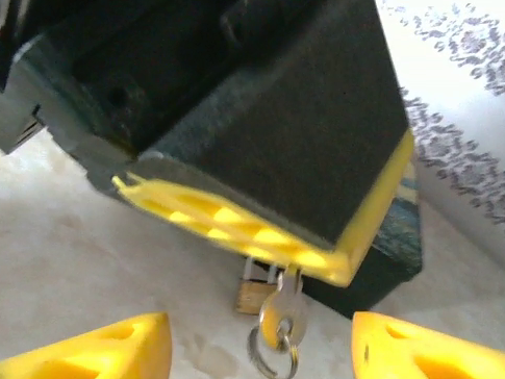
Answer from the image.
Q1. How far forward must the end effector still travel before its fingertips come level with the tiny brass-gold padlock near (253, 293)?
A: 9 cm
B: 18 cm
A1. B

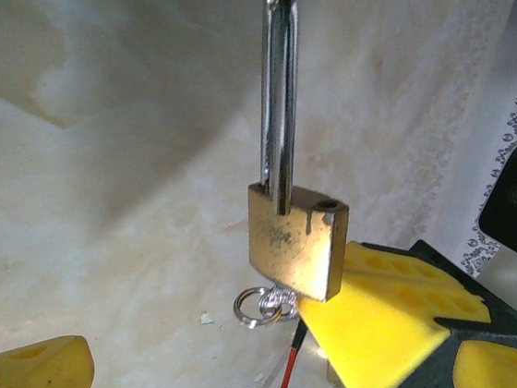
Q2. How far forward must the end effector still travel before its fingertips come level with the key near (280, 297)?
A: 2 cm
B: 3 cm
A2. A

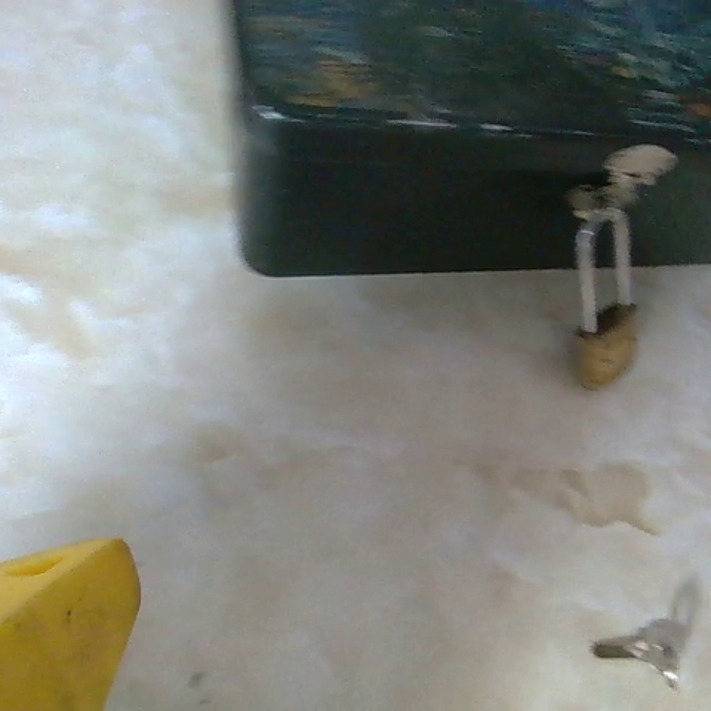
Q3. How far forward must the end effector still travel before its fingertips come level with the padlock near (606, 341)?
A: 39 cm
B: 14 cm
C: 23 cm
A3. B

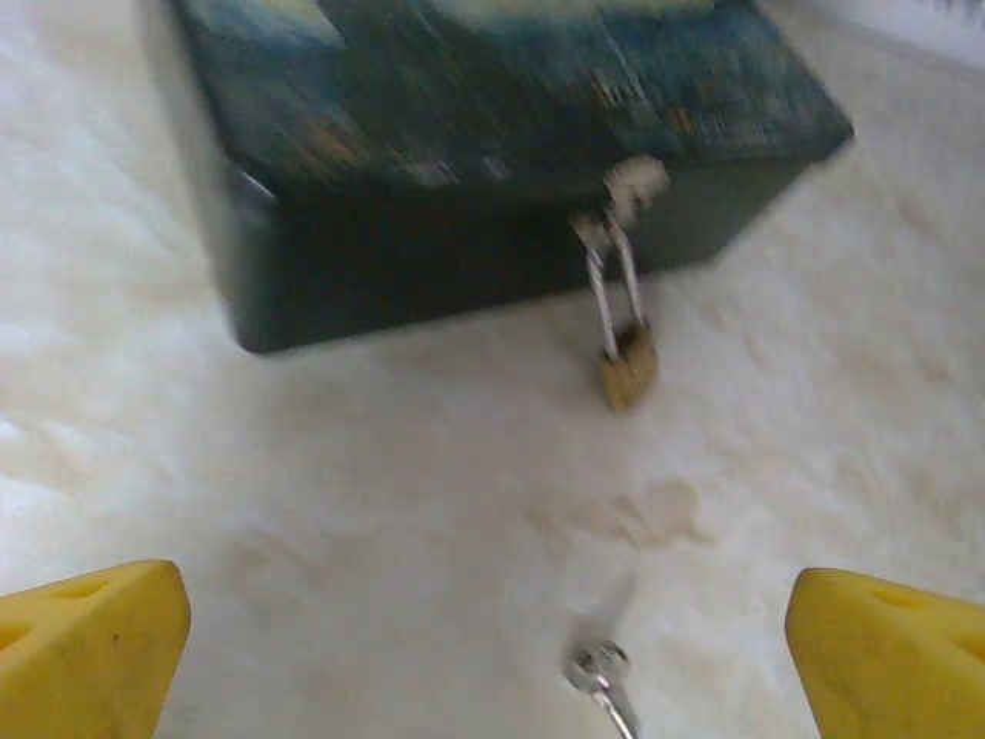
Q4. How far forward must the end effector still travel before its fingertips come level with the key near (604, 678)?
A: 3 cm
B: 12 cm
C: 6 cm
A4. C

